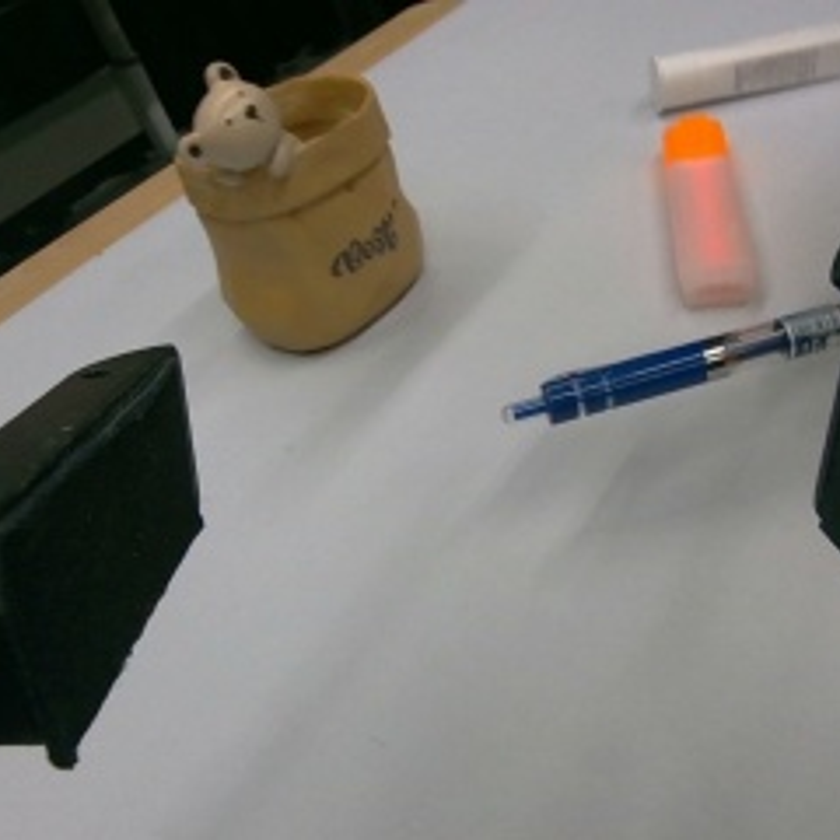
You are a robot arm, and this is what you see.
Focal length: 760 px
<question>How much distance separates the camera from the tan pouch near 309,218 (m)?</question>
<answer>0.266</answer>
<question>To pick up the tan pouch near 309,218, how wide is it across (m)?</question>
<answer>0.073</answer>
